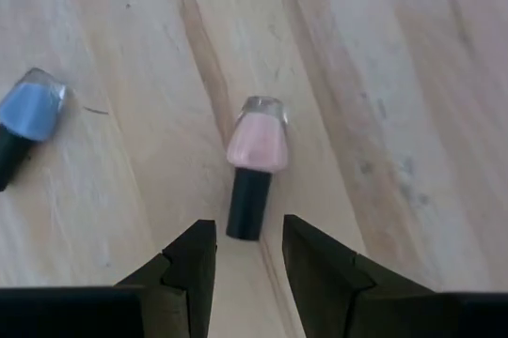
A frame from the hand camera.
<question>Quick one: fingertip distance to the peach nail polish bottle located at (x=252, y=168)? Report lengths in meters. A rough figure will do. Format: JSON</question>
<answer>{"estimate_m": 0.03}</answer>
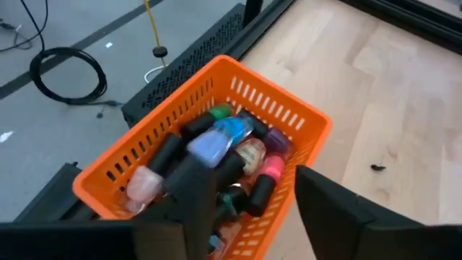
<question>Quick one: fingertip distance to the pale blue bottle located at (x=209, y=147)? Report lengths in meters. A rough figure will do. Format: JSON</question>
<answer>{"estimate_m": 0.06}</answer>
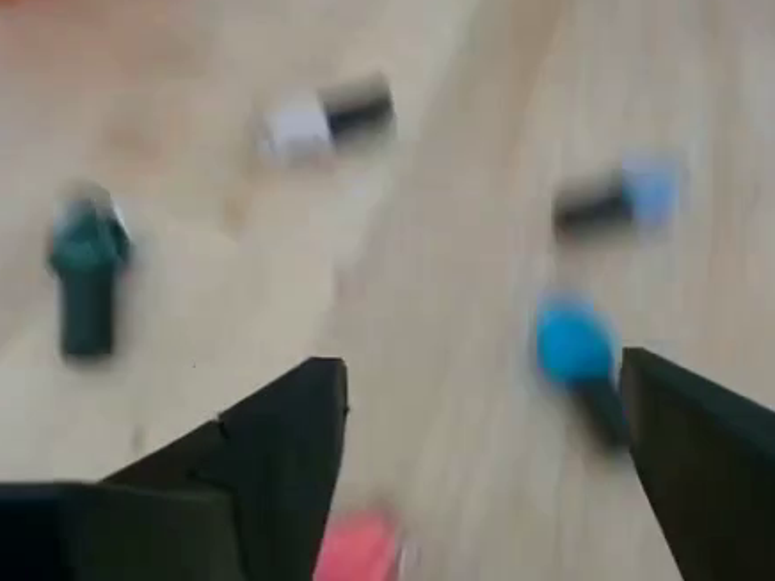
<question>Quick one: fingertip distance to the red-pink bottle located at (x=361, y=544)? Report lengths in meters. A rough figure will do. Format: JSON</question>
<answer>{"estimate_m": 0.10}</answer>
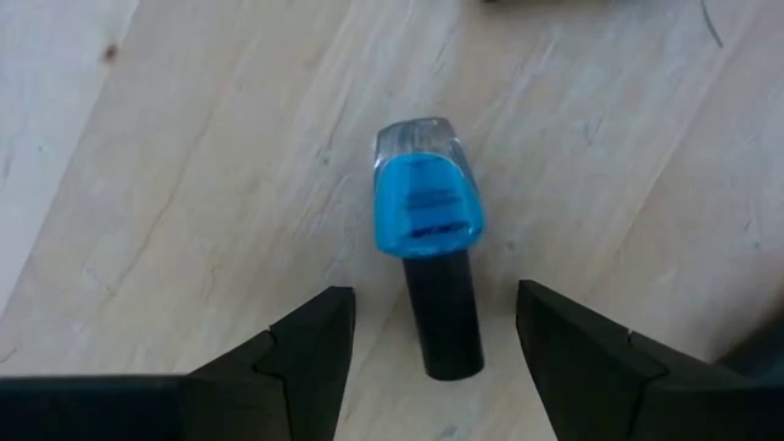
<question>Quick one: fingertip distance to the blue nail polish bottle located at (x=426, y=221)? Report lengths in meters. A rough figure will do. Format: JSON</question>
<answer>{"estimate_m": 0.03}</answer>
